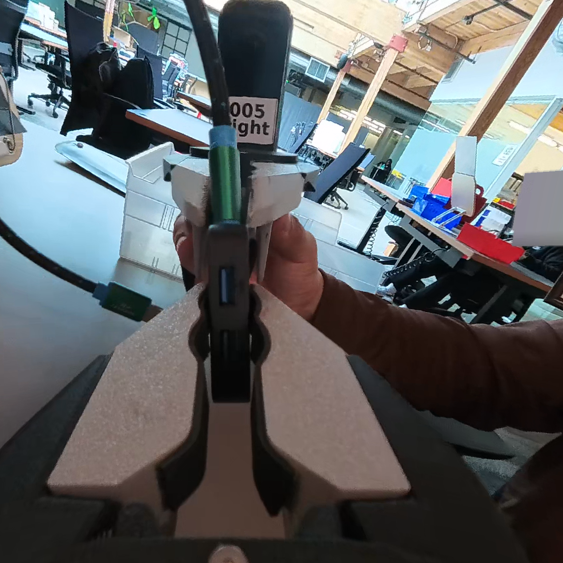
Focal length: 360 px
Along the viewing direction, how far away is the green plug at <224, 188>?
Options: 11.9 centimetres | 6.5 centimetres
11.9 centimetres

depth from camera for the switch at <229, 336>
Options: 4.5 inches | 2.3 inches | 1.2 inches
4.5 inches

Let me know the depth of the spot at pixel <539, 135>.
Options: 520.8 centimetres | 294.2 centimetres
520.8 centimetres

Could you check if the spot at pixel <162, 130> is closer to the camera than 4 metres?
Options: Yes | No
Yes

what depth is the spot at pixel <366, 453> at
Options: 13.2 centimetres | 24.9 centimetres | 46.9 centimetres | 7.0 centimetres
7.0 centimetres

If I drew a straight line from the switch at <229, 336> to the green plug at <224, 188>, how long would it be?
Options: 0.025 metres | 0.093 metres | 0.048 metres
0.048 metres

